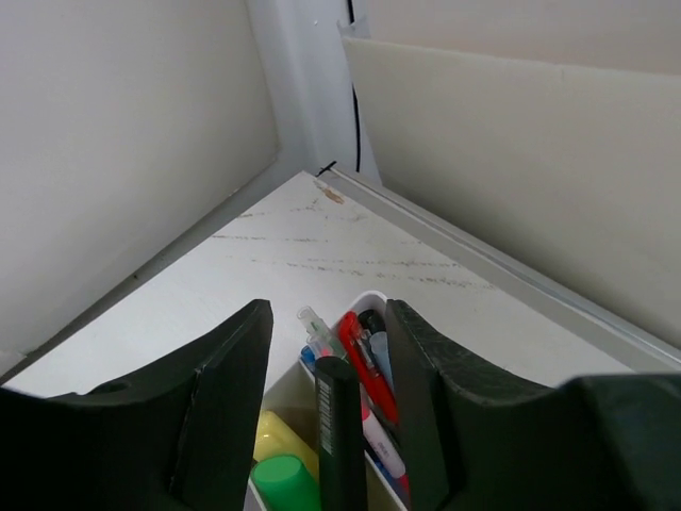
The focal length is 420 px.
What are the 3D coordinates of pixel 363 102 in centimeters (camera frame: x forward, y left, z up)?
(47.0, -2.2, 17.9)

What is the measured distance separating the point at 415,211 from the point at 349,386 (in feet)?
0.99

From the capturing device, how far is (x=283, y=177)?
1.962ft

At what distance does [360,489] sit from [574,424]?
0.527ft

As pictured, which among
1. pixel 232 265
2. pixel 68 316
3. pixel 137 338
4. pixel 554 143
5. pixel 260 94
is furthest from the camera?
pixel 260 94

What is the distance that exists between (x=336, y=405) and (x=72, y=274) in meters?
0.37

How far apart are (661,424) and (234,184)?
53.9 centimetres

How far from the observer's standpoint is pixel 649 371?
307 millimetres

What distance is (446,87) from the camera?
1.153 ft

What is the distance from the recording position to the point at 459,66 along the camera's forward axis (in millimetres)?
327

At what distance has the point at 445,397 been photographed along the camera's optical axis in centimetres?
6.6

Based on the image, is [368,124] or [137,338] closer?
[137,338]

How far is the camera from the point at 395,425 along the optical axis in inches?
8.10

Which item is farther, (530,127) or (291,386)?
(530,127)

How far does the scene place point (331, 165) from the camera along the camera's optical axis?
19.98 inches

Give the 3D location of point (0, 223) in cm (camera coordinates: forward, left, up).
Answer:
(34.2, 28.5, 3.2)

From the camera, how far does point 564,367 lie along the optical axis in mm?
310
